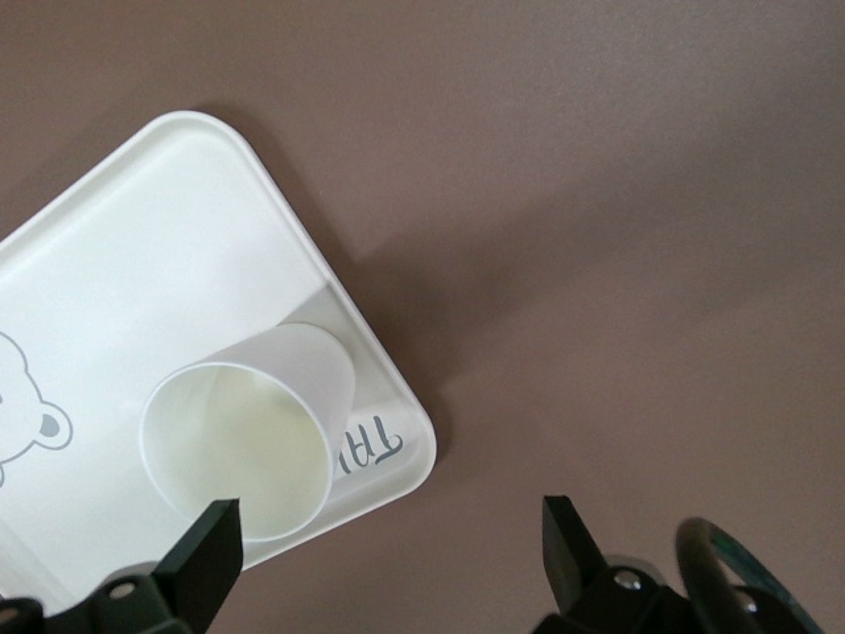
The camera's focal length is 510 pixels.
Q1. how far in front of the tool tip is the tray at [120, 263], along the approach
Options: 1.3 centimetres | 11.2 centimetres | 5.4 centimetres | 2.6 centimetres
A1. 11.2 centimetres

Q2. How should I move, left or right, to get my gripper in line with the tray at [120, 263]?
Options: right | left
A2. left

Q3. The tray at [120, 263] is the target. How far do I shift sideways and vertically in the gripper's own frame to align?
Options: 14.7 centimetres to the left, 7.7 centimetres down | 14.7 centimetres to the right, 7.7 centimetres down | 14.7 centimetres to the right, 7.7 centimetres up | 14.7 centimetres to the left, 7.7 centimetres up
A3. 14.7 centimetres to the left, 7.7 centimetres up

